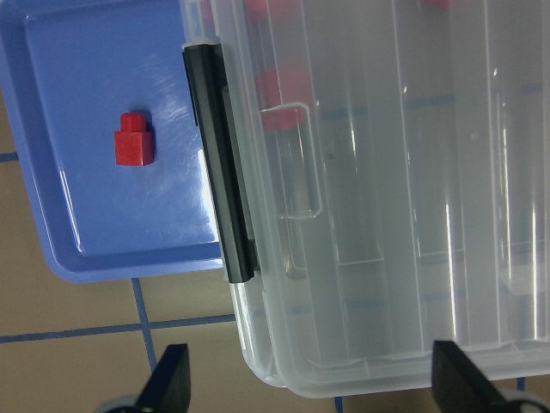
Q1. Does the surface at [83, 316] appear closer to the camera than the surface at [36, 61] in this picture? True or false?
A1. false

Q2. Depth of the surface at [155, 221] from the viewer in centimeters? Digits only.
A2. 49.9

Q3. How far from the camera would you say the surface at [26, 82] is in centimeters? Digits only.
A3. 45.0

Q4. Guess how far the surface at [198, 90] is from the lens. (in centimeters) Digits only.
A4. 27.7

